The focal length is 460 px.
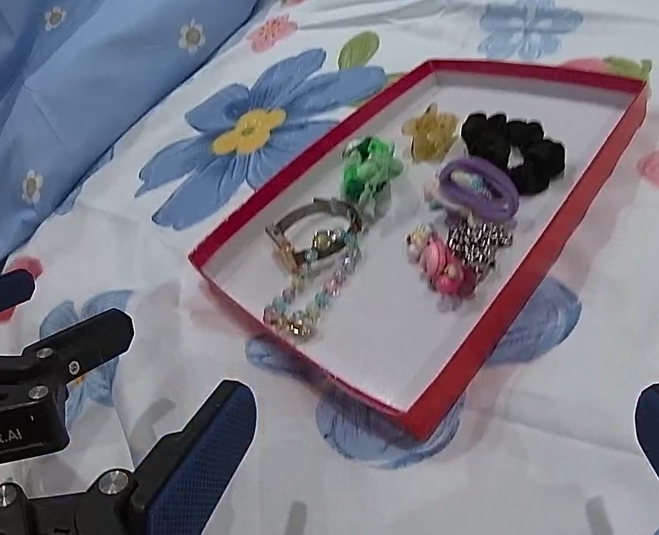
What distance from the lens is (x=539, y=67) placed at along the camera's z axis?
31.7cm

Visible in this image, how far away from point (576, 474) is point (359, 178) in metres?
0.231

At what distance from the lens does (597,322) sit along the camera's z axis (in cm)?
18.3

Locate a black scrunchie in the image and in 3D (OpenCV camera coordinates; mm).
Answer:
[514,148], at (123, -82, 284)

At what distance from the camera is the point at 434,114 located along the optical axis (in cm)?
31.8

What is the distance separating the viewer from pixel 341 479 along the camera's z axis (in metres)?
0.177

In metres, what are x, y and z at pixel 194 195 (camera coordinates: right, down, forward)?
(-0.131, -0.067, 0.422)

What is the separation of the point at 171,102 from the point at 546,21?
49.2cm

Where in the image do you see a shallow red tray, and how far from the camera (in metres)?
[454,389], 0.183 metres

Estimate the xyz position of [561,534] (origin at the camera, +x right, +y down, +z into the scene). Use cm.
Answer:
(7.4, 9.6, 12.5)

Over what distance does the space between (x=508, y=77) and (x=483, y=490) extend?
0.330 metres

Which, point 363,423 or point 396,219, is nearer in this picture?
point 363,423

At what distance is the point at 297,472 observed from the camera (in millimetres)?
185

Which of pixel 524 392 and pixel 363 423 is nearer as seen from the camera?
pixel 524 392

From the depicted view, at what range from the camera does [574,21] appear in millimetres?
358

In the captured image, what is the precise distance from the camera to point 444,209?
0.923 feet

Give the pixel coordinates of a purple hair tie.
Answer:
(478, 186)

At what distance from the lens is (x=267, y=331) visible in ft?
0.802

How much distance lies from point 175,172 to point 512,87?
347mm

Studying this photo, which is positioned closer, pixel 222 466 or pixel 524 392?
pixel 222 466

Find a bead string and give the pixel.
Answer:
(320,302)
